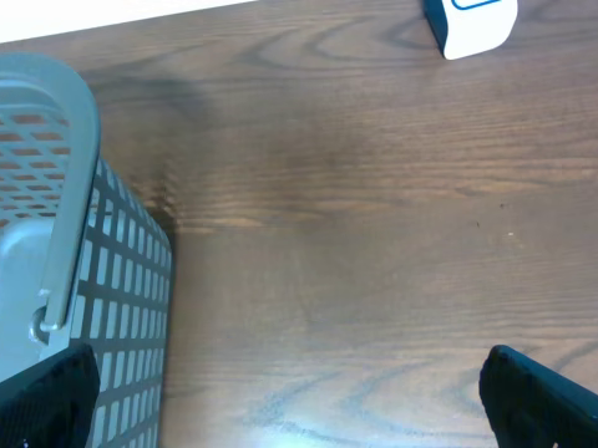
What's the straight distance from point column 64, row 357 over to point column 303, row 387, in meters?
About 0.397 m.

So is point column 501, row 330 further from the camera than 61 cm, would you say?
No.

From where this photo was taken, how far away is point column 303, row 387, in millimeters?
About 449 mm.

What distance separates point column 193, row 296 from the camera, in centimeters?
About 48.4 cm.

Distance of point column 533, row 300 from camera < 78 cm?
Yes.

